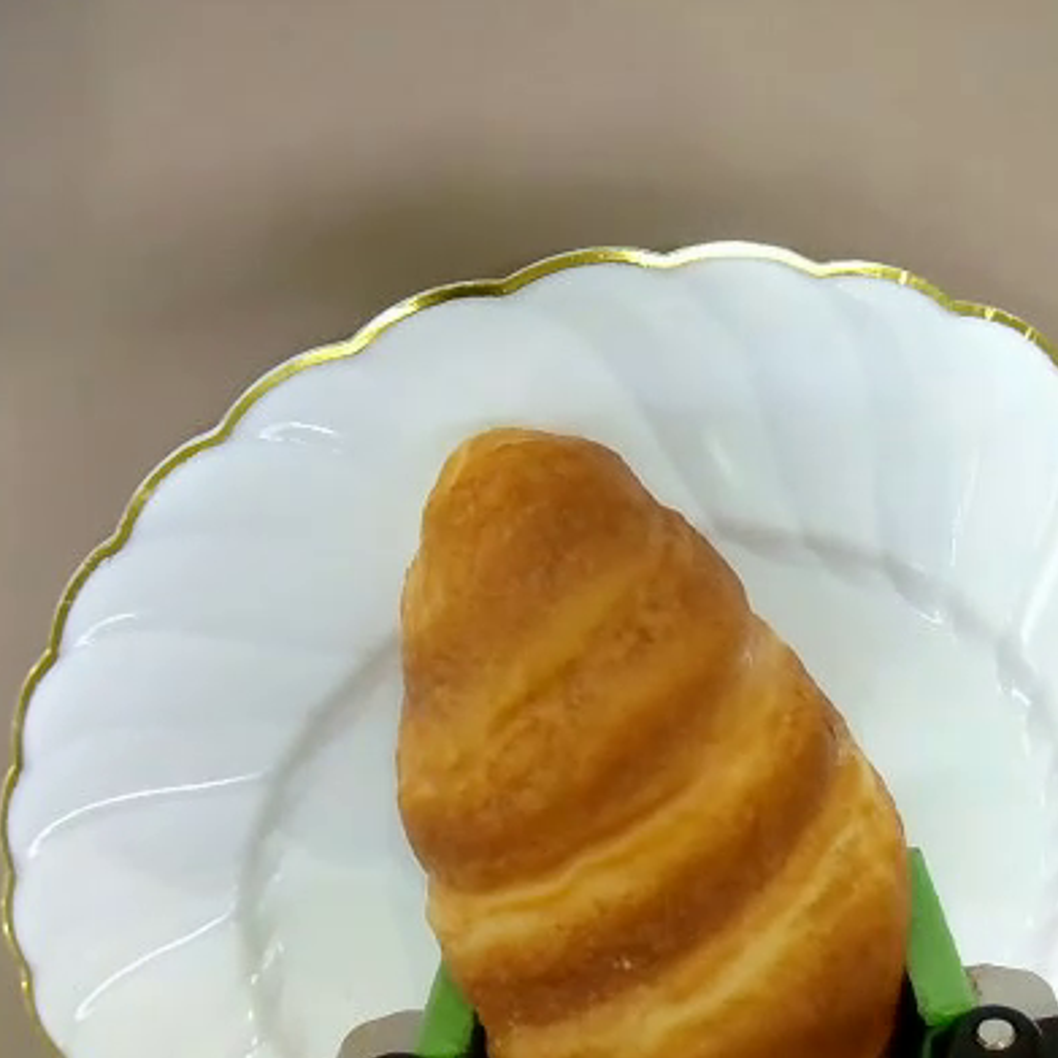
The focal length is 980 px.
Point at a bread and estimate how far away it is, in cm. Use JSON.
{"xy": [642, 826], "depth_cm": 10.4}
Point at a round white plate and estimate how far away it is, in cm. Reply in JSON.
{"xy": [1021, 583], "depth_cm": 14.0}
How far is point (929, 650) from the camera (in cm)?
14.5
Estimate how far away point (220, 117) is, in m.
0.112
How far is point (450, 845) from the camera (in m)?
0.106
